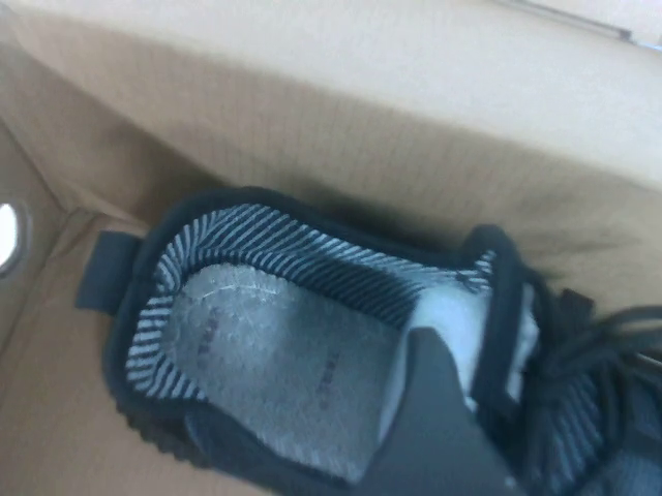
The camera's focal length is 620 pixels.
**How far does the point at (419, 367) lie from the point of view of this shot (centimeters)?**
Roughly 10.3 cm.

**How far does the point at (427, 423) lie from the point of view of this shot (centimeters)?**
Its depth is about 8.8 cm.

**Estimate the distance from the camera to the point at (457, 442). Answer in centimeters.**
The point at (457, 442) sits about 8.4 cm away.

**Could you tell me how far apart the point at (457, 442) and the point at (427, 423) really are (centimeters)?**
It's about 0.5 cm.

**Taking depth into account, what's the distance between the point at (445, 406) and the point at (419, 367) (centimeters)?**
About 1.2 cm apart.

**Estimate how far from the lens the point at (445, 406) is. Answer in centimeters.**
9.2 cm or so.

